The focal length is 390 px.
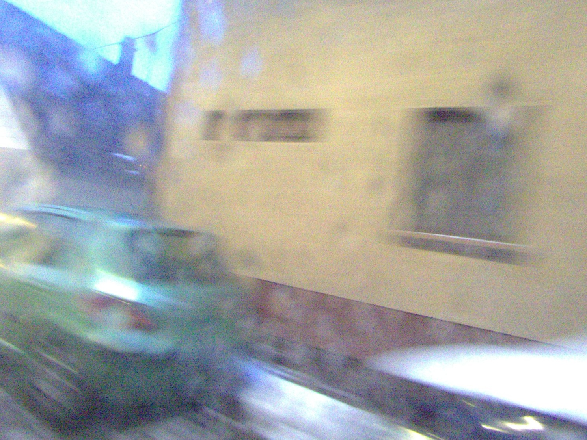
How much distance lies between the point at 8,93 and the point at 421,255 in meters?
11.2

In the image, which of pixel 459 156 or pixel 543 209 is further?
pixel 459 156

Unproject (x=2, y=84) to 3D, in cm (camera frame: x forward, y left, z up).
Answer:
(1058, 785, 351)

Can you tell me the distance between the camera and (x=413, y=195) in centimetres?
475

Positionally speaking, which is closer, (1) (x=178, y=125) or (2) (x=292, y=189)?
(2) (x=292, y=189)

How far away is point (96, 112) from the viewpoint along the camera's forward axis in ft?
42.8

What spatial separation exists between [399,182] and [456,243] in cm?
95

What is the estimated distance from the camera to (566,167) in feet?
13.1

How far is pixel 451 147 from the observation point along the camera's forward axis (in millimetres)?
4718

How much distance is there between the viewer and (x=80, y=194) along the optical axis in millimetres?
10985

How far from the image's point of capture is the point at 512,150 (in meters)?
4.45

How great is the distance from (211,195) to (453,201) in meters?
3.47

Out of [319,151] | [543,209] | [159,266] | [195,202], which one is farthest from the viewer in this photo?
[195,202]

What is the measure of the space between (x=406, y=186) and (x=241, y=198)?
2406mm

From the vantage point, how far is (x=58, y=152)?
33.5 feet

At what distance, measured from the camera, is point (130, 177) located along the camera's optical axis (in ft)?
41.2

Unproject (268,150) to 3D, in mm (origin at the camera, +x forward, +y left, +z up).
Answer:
(5619, 355, 956)

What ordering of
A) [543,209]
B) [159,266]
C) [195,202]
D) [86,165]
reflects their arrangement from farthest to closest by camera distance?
[86,165]
[195,202]
[543,209]
[159,266]

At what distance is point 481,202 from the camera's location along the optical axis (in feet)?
14.7

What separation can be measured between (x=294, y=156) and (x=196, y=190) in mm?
1781

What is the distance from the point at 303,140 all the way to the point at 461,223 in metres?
2.32

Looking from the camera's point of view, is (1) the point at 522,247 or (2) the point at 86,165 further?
(2) the point at 86,165

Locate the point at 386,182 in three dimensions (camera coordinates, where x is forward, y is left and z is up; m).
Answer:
(4.82, -1.15, 0.44)
